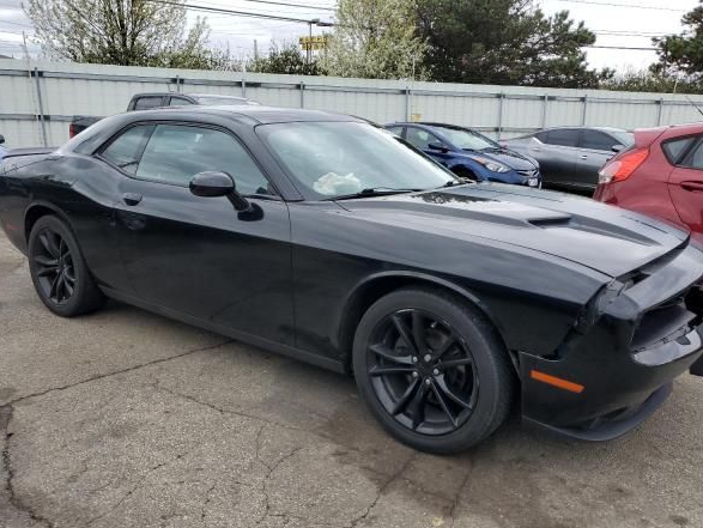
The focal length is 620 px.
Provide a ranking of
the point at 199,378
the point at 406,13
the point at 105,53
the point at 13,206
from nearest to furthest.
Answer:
the point at 199,378, the point at 13,206, the point at 105,53, the point at 406,13

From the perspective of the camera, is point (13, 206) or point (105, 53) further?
point (105, 53)

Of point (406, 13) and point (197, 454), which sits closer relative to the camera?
point (197, 454)

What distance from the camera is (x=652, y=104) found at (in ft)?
64.5

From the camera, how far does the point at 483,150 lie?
35.1 feet

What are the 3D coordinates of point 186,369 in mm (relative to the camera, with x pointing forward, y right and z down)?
(3651, -979, 625)

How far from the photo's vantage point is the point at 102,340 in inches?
161

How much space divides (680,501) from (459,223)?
1438mm

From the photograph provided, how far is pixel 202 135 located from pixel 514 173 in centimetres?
719

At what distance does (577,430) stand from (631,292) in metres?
0.59

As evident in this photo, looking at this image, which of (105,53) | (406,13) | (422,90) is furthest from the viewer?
(406,13)

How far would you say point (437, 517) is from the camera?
7.60ft

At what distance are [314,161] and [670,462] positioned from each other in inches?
89.1

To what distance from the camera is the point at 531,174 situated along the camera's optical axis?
10.1m

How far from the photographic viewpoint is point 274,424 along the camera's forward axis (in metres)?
3.01

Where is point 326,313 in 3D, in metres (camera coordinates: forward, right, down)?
(2.96, -0.12, 0.24)

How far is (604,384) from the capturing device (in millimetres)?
2274

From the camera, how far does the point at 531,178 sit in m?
10.0

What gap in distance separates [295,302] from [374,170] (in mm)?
959

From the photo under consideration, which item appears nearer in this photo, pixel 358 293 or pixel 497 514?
pixel 497 514

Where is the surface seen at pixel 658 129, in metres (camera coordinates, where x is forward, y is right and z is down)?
(5.22, 2.61, -1.14)

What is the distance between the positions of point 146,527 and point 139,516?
0.25ft

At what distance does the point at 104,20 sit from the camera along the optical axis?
22485 millimetres
